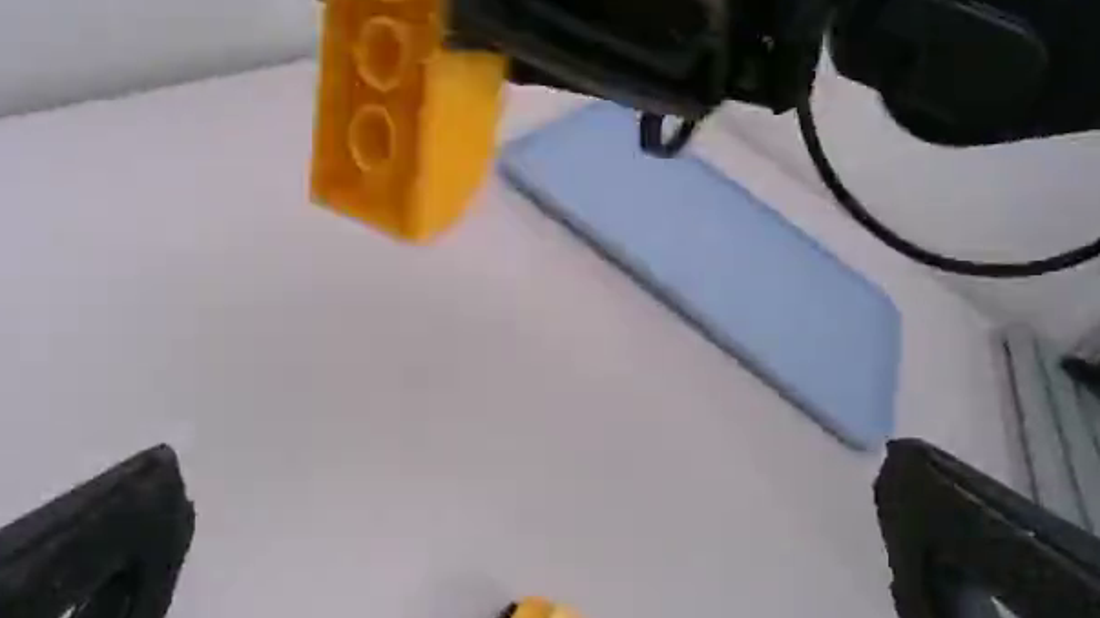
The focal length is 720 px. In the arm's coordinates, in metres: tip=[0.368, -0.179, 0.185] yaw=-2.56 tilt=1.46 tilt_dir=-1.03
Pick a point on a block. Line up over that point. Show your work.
Block: at (374, 53)
Where the gripper would land: below the picture
Error right in the picture ~ -0.041 m
Error up in the picture ~ 0.053 m
Picture right, in the arm's axes = (cos(yaw), sin(yaw)) = (cos(-2.56), sin(-2.56)) = (-0.836, -0.549)
Picture up, in the arm's axes = (-sin(yaw), cos(yaw)) = (0.549, -0.836)
Move = error right * picture right + error up * picture up = -0.041 * (-0.836, -0.549) + 0.053 * (0.549, -0.836) = (0.063, -0.022) m
Goal = tip + move = (0.368, -0.179) + (0.063, -0.022) = (0.431, -0.201) m
Distance to move = sqrt(0.063**2 + (-0.022)**2) = 0.067 m
Lined up to begin with (within 0.02 m)? 0.067 >= 0.02, so no
